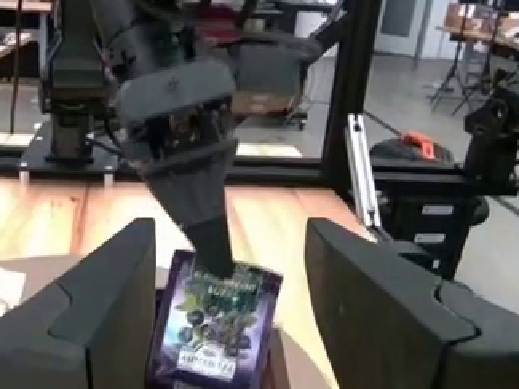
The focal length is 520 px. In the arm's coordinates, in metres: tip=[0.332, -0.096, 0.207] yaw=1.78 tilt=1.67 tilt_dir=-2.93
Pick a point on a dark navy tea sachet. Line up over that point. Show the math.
Dark navy tea sachet: at (214, 332)
Going straight down, the gripper lands: below the picture
Error right in the picture ≈ 0.022 m
Error up in the picture ≈ 0.166 m
Picture right, in the arm's axes = (cos(yaw), sin(yaw)) = (cos(1.78), sin(1.78)) = (-0.208, 0.978)
Picture up, in the arm's axes = (-sin(yaw), cos(yaw)) = (-0.978, -0.208)
Move = error right · picture right + error up · picture up = 0.022 · (-0.208, 0.978) + 0.166 · (-0.978, -0.208) = (-0.167, -0.013) m
Goal = tip + move = (0.332, -0.096) + (-0.167, -0.013) = (0.165, -0.109) m
Length of the move = √((-0.167)² + (-0.013)²) = 0.168 m
Lined up already (within 0.02 m)? 0.168 ≥ 0.02, so no
